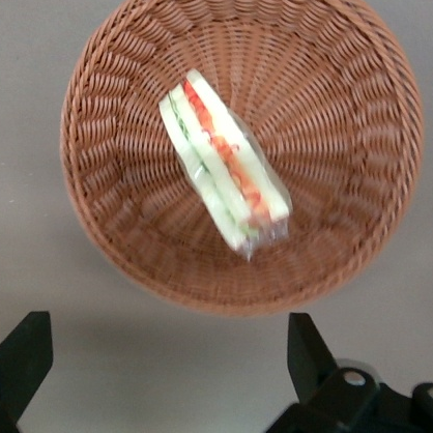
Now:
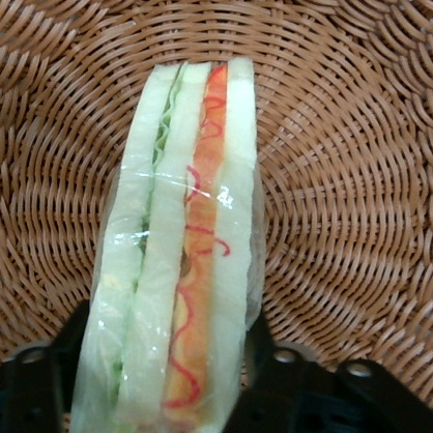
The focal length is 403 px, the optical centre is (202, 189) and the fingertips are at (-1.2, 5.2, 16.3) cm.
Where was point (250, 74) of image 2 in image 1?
[199, 75]
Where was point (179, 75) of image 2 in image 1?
[171, 98]
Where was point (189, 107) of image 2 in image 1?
[185, 108]
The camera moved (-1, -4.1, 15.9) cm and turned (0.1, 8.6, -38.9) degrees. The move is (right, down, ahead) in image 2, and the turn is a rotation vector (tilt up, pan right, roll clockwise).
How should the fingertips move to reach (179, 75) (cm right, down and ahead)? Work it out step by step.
Match in image 1: (171, 98)
Lens distortion: small
Without the rotation = (171, 98) rotated by (-0.1, -8.6, 38.9) degrees = (179, 79)
Shift in y = 79 − 75 = 4 px, too small to triangulate
Estimated depth ≈ 16.6 cm
Right of the camera = (x − centre x) × depth ÷ focal length = (179 − 202) × 16.6 ÷ 403 = -0.9 cm
Down from the camera = (y − centre y) × depth ÷ focal length = (75 − 189) × 16.6 ÷ 403 = -4.7 cm
From the fingertips = (right, down, depth) − fingertips = (-0.9, -4.7, 16.6) − (-1.2, 5.2, 16.3) = (0.3, -9.9, 0.3) cm
Between the fingers? no
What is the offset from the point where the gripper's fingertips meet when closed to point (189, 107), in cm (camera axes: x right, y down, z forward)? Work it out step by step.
Match in image 1: (185, 108)
Lens distortion: small
Without the rotation = (185, 108) rotated by (-0.1, -8.6, 38.9) degrees = (184, 96)
Shift in y = 96 − 107 = -11 px
Pixels from centre = 96 − 189 = -93 px
Depth = (focal length × move down − pixels from centre × move ahead) ÷ shift = (403 × (-4.1) − (-93) × 15.9) ÷ (-11) = (-1652.3 − (-1478.7)) ÷ (-11) = -173.6 ÷ (-11) = 15.8 cm
Right of the camera = (x − centre x) × depth ÷ focal length = (189 − 202) × 15.8 ÷ 403 = -0.5 cm
Down from the camera = (y − centre y) × depth ÷ focal length = (107 − 189) × 15.8 ÷ 403 = -3.2 cm
From the fingertips = (right, down, depth) − fingertips = (-0.5, -3.2, 15.8) − (-1.2, 5.2, 16.3) = (0.7, -8.4, -0.5) cm
Between the fingers? no
